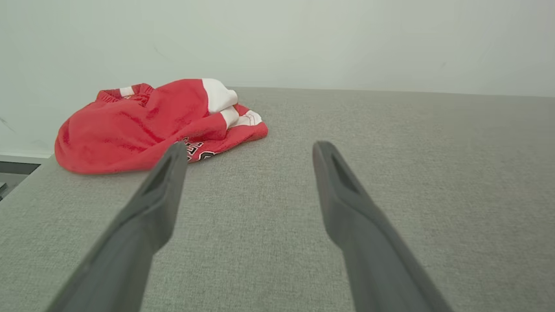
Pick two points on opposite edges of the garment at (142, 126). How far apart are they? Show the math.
True size ≈ 23.4 cm
Opposite edges: (55, 141), (250, 109)
Size in pixels = √((250 − 55)² + (141 − 109)²) = 198 px
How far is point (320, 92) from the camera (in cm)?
47.7
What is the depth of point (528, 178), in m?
0.283
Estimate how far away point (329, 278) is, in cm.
21.8
